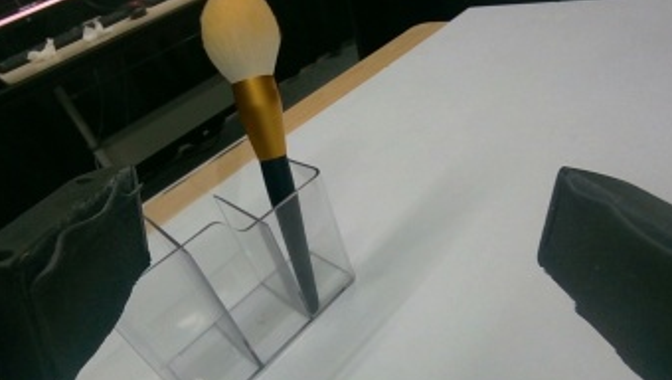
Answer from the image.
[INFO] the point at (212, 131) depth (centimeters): 227.2
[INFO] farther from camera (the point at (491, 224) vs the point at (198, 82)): point at (198, 82)
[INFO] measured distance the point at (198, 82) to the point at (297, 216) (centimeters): 178.7
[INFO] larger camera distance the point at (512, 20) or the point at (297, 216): point at (512, 20)
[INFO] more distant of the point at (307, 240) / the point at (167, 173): point at (167, 173)
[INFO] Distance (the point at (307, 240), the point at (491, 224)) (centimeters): 13.0
